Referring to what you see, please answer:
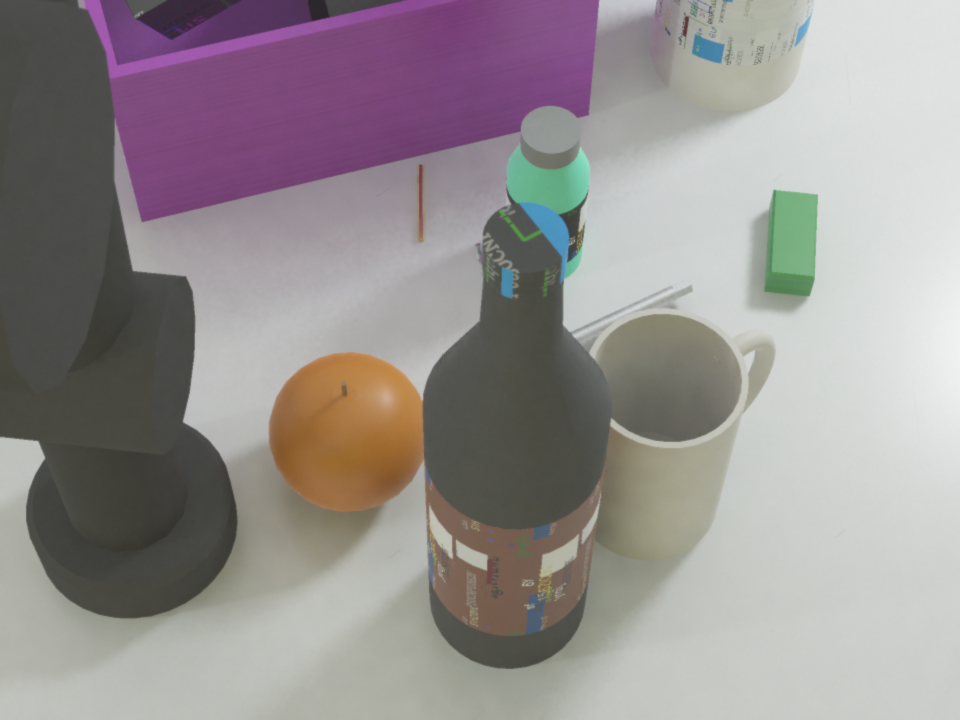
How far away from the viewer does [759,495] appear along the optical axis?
0.92 metres

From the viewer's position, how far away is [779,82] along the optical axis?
3.417 feet

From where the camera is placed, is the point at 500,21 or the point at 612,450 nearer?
the point at 612,450

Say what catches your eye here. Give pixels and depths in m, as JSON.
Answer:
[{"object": "bottle", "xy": [514, 456], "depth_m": 0.703}, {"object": "block", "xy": [791, 243], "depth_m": 0.978}]

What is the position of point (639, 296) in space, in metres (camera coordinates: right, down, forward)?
(0.086, -0.034, 0.982)

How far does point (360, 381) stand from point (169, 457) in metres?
0.10

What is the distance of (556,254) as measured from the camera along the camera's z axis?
24.80 inches

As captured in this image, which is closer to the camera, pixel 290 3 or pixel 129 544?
pixel 129 544

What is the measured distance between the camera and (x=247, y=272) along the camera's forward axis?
3.243ft

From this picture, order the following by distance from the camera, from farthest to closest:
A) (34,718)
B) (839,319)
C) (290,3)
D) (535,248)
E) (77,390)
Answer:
1. (290,3)
2. (839,319)
3. (34,718)
4. (77,390)
5. (535,248)

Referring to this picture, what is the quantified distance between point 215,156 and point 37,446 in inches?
7.10

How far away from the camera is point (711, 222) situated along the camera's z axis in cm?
100.8

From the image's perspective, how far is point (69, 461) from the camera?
790 mm

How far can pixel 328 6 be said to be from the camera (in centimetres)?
98.0

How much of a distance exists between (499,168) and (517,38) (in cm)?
8.4

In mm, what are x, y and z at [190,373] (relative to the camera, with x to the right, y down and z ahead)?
(-126, 6, 797)

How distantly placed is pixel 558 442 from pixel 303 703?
233 mm

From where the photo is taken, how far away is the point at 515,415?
0.69 m
